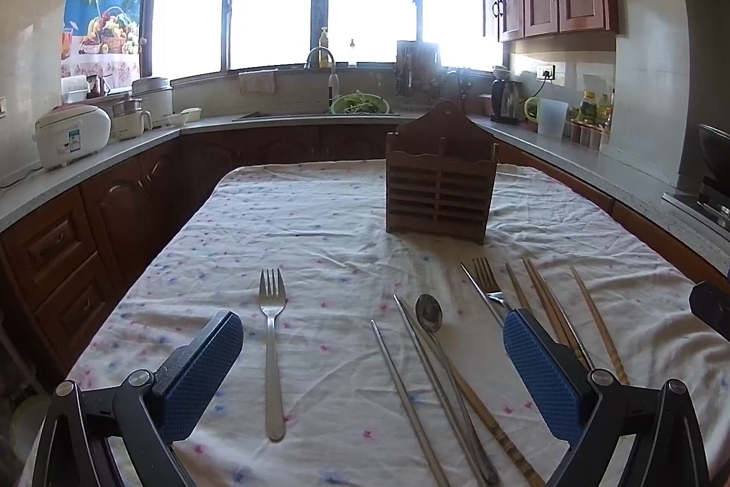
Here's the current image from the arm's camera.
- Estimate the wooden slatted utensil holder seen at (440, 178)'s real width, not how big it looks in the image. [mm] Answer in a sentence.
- Width-wise, the wooden slatted utensil holder seen at (440, 178) comes in at 144mm.
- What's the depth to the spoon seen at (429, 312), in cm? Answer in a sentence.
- The depth of the spoon seen at (429, 312) is 27.1cm.
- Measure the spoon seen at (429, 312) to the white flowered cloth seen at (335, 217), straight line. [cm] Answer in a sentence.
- Measured in 3D, the distance from the spoon seen at (429, 312) to the white flowered cloth seen at (335, 217) is 26.1cm.
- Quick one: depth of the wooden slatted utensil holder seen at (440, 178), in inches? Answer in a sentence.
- Along the camera's viewing axis, the wooden slatted utensil holder seen at (440, 178) is 15.8in out.
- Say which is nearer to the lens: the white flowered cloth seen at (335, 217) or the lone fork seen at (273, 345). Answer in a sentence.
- Comparing the white flowered cloth seen at (335, 217) with the lone fork seen at (273, 345), the nearer to the camera is the lone fork.
